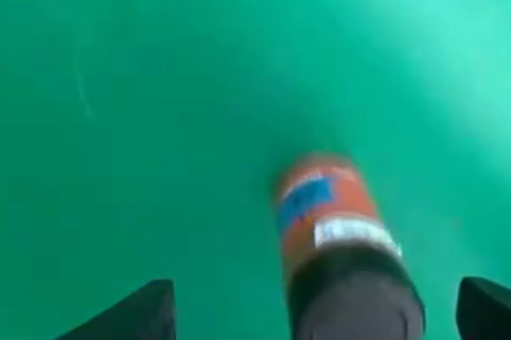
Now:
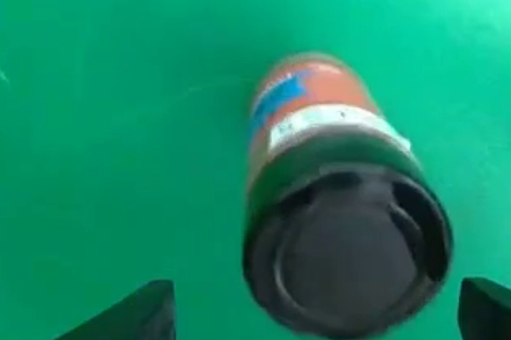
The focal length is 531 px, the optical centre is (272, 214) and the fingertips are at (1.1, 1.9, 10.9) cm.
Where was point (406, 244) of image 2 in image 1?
[397, 328]
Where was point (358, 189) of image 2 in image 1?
[377, 290]
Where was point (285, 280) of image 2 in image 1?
out of view
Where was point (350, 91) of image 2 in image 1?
[363, 200]
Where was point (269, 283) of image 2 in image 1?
out of view
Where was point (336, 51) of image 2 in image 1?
[349, 151]
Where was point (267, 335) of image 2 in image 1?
out of view
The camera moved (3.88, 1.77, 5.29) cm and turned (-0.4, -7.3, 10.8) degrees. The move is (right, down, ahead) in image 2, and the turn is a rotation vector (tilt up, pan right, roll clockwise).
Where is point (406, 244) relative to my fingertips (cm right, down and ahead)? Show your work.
In image 1: (397, 328)
Lens distortion: small
Corrected for the turn = (397, 328) rotated by (0.4, 7.3, -10.8) degrees = (490, 296)
Disparity in x = 490 - 406 = 84 px
Pixels from centre = 490 - 272 = 218 px
Depth = (focal length * move right - pixels from centre * move ahead) / disparity = (531 * 3.88 - 218 * 5.29) / 84 = (2060.28 - 1153.22) / 84 = 907.06 / 84 = 10.8 cm
Right of the camera = (x - centre x) * depth / focal length = (406 - 272) * 10.8 / 531 = 2.7 cm
Down from the camera = (y - centre y) * depth / focal length = (244 - 214) * 10.8 / 531 = 0.6 cm
Offset = (right, down, depth) - fingertips = (2.7, 0.6, 10.8) - (1.1, 1.9, 10.9) = (1.6, -1.3, -0.1) cm
Between the fingers? maybe
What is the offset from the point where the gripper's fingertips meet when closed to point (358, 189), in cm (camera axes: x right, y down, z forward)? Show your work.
In image 1: (377, 290)
Lens distortion: small
Corrected for the turn = (377, 290) rotated by (0.4, 7.3, -10.8) degrees = (462, 261)
Disparity in x = 462 - 358 = 104 px
Pixels from centre = 462 - 272 = 190 px
Depth = (focal length * move right - pixels from centre * move ahead) / disparity = (531 * 3.88 - 190 * 5.29) / 104 = (2060.28 - 1005.1) / 104 = 1055.18 / 104 = 10.1 cm
Right of the camera = (x - centre x) * depth / focal length = (358 - 272) * 10.1 / 531 = 1.6 cm
Down from the camera = (y - centre y) * depth / focal length = (189 - 214) * 10.1 / 531 = -0.5 cm
Offset = (right, down, depth) - fingertips = (1.6, -0.5, 10.1) - (1.1, 1.9, 10.9) = (0.5, -2.4, -0.8) cm
Between the fingers? no
